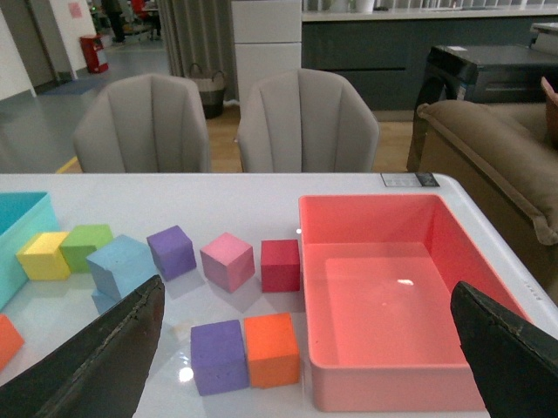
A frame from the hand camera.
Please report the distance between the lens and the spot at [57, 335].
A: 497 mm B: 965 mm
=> A: 497 mm
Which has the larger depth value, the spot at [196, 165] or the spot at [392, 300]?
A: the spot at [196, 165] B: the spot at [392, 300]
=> A: the spot at [196, 165]
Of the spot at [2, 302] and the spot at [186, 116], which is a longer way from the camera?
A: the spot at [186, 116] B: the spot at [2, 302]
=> A: the spot at [186, 116]
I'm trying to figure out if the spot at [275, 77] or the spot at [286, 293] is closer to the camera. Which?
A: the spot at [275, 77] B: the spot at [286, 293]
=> B: the spot at [286, 293]
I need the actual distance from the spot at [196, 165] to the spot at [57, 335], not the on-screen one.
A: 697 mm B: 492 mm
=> A: 697 mm
